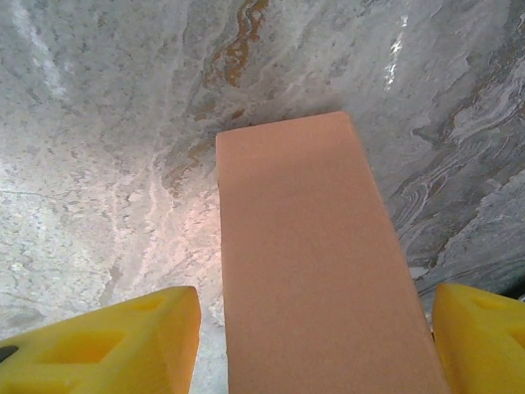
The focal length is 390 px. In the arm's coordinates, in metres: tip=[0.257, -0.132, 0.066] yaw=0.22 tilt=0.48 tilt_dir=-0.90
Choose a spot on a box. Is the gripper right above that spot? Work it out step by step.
Box: pixel (313, 259)
Spot straight below the gripper: (275, 139)
Gap right in the image ≈ 0.002 m
Gap up in the image ≈ 0.016 m, after correcting for the viewing angle (in raw pixels, the point is below the landing spot)
Image right, in the arm's axes = (cos(yaw), sin(yaw)) = (cos(0.22), sin(0.22)) = (0.976, 0.218)
Image up, in the arm's axes = (-sin(yaw), cos(yaw)) = (-0.218, 0.976)
Move = gap right × image right + gap up × image up = 0.002 × (0.976, 0.218) + 0.016 × (-0.218, 0.976) = (-0.002, 0.016) m
New position = tip + move = (0.257, -0.132) + (-0.002, 0.016) = (0.255, -0.116) m
Distance to move = √((-0.002)² + 0.016²) = 0.016 m
Lined up (within 0.02 m)? 0.016 < 0.02, so yes
